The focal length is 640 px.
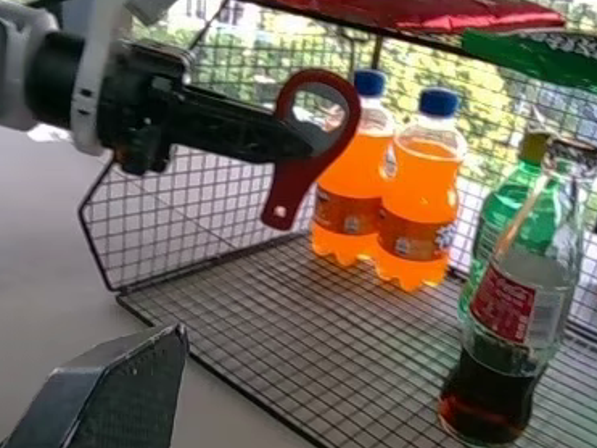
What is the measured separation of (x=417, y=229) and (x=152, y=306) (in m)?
0.199

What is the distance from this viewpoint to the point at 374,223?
0.506 meters

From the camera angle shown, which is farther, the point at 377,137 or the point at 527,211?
the point at 377,137

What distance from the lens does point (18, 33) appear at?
0.335 m

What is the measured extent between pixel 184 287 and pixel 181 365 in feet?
1.228

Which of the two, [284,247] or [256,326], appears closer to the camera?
[256,326]

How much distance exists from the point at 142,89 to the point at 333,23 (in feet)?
0.343

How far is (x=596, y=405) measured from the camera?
0.398m

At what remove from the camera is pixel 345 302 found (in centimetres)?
48.4

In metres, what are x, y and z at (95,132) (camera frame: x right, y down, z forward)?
(-0.104, -0.046, 0.342)

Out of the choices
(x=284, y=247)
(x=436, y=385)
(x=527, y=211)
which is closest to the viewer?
(x=527, y=211)

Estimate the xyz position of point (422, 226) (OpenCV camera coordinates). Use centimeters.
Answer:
(9.3, 0.2, 47.1)

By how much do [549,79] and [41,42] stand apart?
249 mm

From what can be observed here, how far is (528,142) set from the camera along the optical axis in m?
0.397

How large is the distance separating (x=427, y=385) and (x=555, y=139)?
0.584 ft

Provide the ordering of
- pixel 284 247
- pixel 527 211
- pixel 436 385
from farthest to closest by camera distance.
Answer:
pixel 284 247 > pixel 436 385 > pixel 527 211

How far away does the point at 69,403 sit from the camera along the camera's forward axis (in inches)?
2.79

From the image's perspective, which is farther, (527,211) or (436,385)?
(436,385)

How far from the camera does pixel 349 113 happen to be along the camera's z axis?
36.2cm

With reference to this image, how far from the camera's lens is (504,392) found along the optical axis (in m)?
0.332

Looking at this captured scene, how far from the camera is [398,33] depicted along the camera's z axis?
1.096ft

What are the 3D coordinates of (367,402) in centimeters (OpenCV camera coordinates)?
(4.2, 10.9, 37.8)
